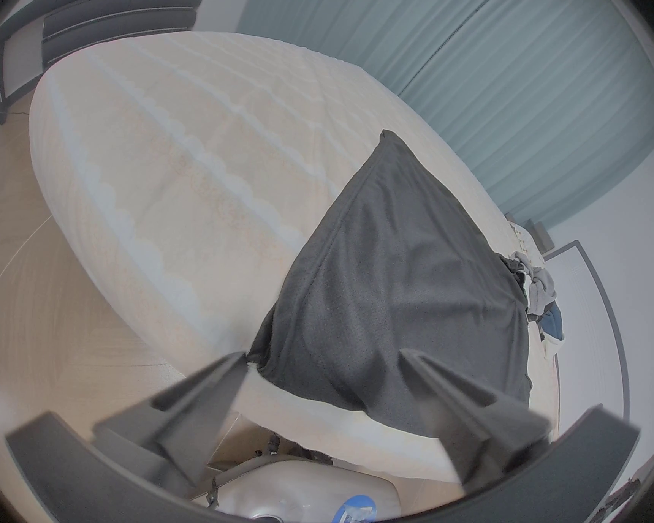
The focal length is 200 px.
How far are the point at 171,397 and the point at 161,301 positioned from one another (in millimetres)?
58

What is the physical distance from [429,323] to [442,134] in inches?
62.51

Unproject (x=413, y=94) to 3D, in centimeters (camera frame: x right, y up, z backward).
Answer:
(61.6, 117.1, -105.4)

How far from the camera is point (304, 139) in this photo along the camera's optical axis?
19.5cm

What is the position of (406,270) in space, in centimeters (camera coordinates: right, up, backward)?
(8.0, -0.9, -19.1)

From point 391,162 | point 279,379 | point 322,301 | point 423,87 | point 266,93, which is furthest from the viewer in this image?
point 423,87

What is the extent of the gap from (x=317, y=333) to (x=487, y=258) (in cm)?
43.1

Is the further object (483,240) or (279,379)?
(483,240)

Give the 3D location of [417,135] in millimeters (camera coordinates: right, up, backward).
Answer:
(285, 393, -519)

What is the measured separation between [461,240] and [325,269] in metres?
0.295

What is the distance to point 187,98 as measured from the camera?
0.444 feet

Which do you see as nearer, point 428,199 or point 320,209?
point 320,209

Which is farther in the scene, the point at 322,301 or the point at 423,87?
the point at 423,87

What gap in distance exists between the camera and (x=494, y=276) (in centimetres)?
34.0

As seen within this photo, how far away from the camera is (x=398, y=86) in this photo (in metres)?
1.060

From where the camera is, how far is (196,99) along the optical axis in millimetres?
141

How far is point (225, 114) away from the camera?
0.152m

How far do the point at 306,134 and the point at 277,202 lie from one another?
119 millimetres

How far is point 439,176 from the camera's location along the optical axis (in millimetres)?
410

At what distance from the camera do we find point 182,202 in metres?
0.104

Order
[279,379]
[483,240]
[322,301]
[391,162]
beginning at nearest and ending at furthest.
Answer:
[279,379], [322,301], [391,162], [483,240]

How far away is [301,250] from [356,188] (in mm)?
103

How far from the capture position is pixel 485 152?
3.628ft
